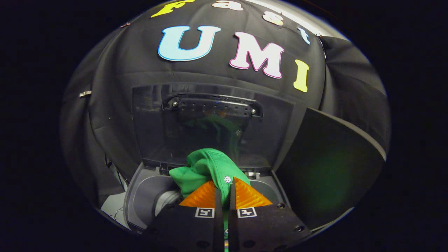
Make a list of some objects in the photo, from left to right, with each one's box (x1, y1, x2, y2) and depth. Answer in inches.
1. black panel: [133, 83, 304, 167], 8.3 in
2. yellow letter I: [293, 59, 309, 92], 26.3 in

